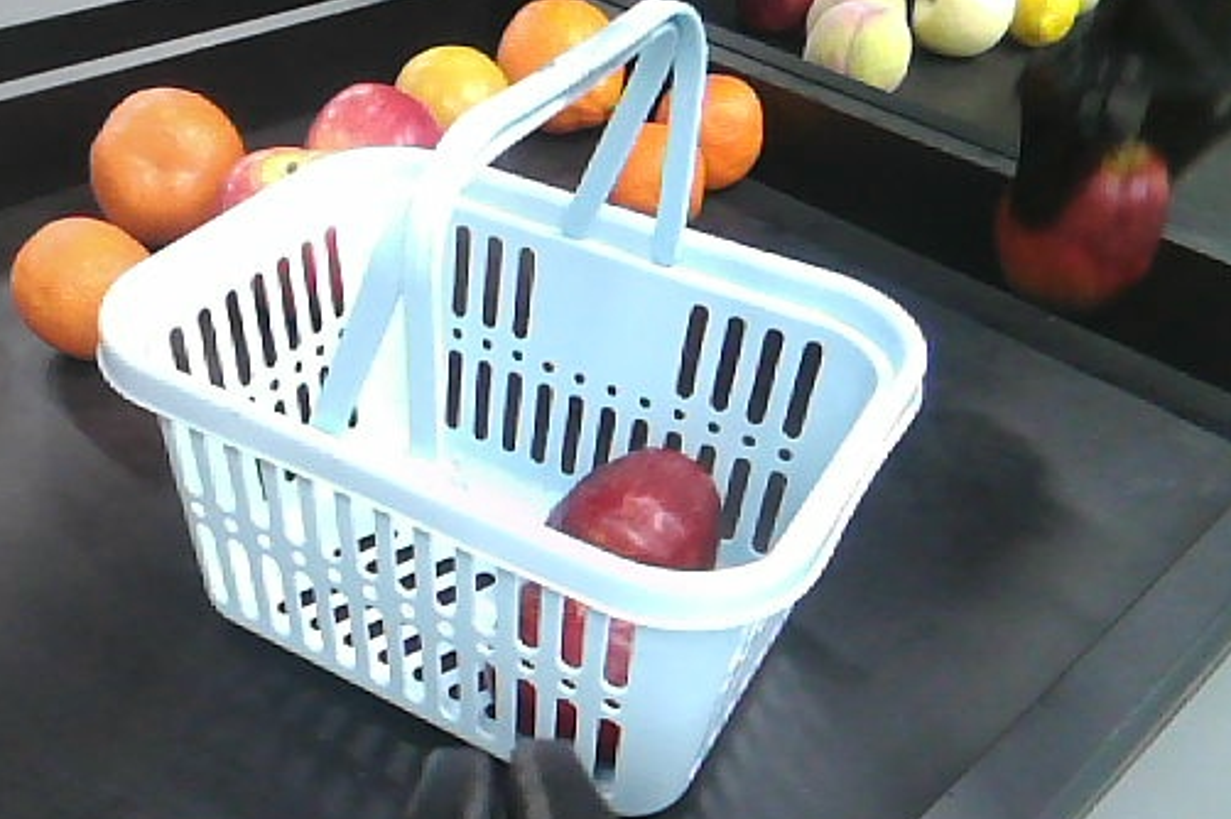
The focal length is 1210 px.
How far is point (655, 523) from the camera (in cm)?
47.7
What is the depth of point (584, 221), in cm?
50.0
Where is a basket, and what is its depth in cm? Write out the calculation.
Location: (776, 305)
Edges: (263, 636), (791, 261)
Size in pixels = sqrt((791 - 263)^2 + (636 - 261)^2) = 648 px
True size ≈ 26.0 cm
Distance from the camera = focal length * true size / size in pixels = 1210 * 26.0 / 648 = 48.5 cm
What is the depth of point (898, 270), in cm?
76.1
